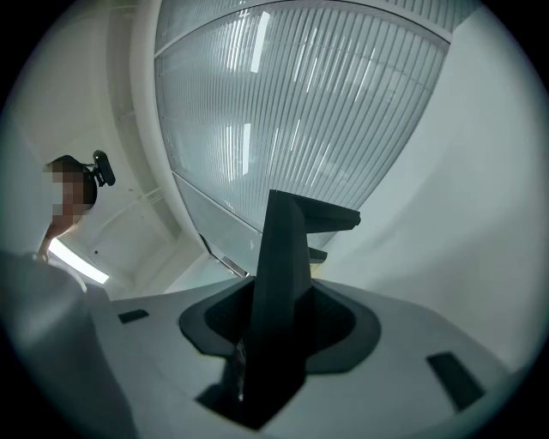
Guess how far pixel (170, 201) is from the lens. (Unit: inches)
74 inches.
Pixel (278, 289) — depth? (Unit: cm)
I'd say 9 centimetres.
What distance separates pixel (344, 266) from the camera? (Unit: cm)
Maybe 33 centimetres.
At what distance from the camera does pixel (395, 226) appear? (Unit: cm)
Depth: 21 centimetres.
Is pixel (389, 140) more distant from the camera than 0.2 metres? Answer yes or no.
Yes.
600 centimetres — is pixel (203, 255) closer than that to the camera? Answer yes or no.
Yes.
